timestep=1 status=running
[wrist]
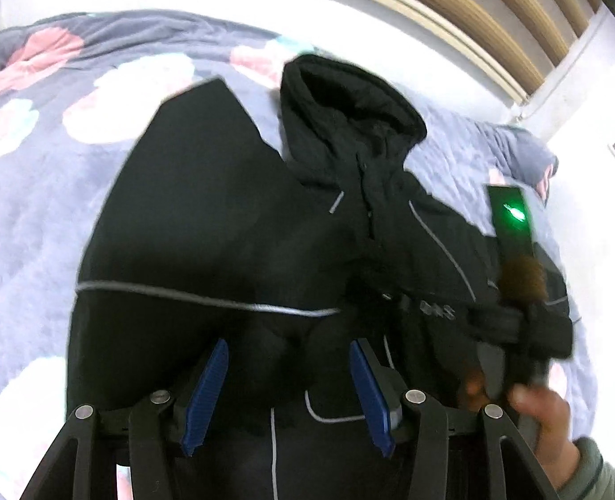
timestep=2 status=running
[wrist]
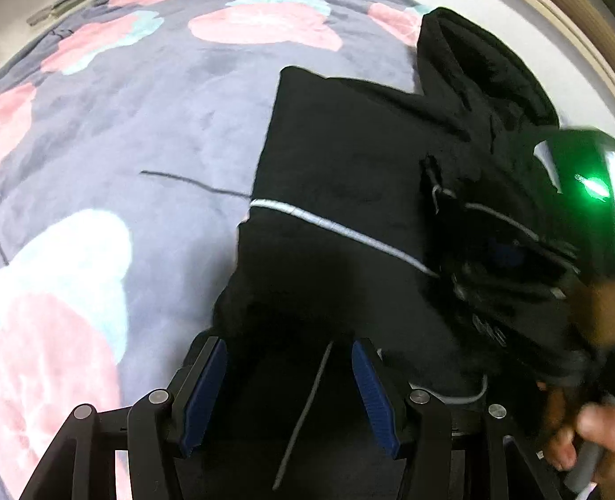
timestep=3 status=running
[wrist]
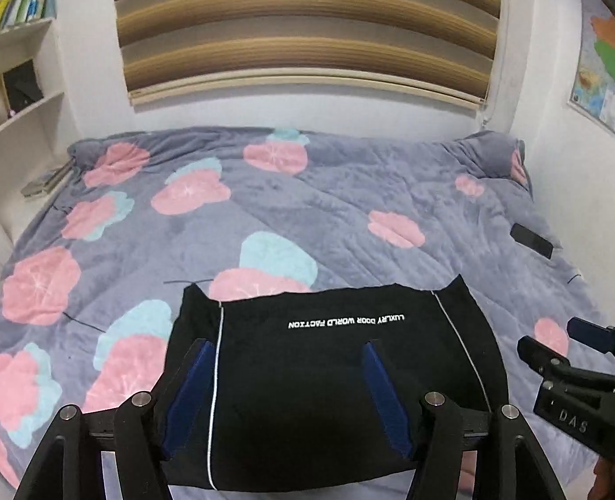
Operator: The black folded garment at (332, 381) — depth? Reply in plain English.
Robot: The photo places the black folded garment at (332, 381) at a depth of 325 mm.
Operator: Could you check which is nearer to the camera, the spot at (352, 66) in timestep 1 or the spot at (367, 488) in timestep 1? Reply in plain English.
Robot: Weighing the spot at (352, 66) in timestep 1 against the spot at (367, 488) in timestep 1 for camera distance, the nearer is the spot at (367, 488) in timestep 1.
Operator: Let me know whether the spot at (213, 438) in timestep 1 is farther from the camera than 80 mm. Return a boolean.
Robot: True
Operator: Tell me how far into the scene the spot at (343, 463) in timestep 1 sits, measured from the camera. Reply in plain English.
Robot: The camera's distance to the spot at (343, 463) in timestep 1 comes out to 191 mm.
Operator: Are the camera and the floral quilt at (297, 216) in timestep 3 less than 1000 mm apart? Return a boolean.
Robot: True
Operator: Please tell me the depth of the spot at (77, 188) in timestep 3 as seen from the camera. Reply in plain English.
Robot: From where the picture was taken, the spot at (77, 188) in timestep 3 is about 730 mm away.
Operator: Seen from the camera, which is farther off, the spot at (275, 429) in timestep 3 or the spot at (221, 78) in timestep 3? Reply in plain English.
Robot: Measured from the camera, the farther of the spot at (275, 429) in timestep 3 and the spot at (221, 78) in timestep 3 is the spot at (221, 78) in timestep 3.
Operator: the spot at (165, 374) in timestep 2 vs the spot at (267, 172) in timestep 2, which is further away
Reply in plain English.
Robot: Of the spot at (165, 374) in timestep 2 and the spot at (267, 172) in timestep 2, the camera is farther from the spot at (267, 172) in timestep 2.
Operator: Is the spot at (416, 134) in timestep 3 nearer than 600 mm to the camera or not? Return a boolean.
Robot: False
